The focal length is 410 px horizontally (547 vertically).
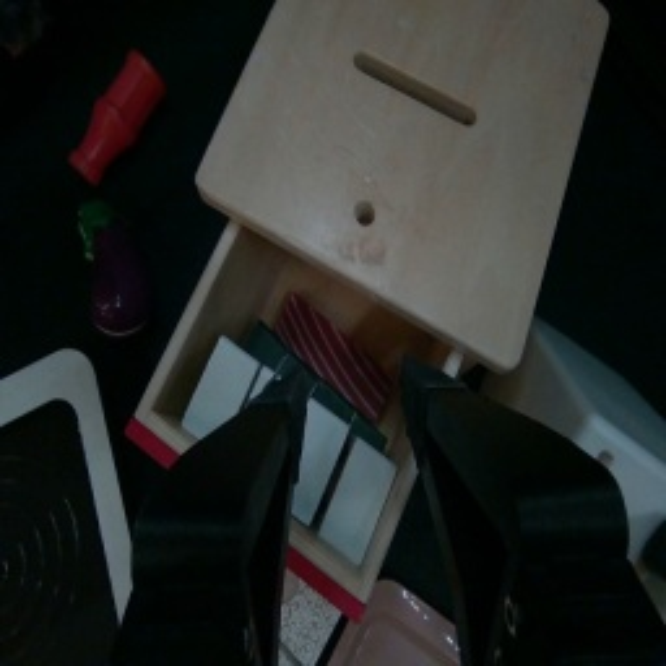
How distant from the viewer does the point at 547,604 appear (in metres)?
0.07

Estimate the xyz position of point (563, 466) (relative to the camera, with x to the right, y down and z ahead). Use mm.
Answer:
(44, 19, 76)

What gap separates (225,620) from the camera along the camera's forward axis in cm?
6.7

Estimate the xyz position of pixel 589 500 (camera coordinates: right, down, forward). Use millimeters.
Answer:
(45, 22, 71)

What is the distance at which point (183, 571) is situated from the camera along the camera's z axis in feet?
0.23

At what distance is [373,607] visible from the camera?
0.27 metres

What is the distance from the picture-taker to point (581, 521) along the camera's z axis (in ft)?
0.23

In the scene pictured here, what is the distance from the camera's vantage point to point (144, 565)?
70 millimetres

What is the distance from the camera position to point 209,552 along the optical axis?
0.07 metres

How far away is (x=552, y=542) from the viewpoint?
70 millimetres

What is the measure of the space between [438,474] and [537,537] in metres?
0.05

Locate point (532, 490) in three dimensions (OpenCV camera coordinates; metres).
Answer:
(0.036, 0.021, 0.072)

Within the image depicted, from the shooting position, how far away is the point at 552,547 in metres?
0.07
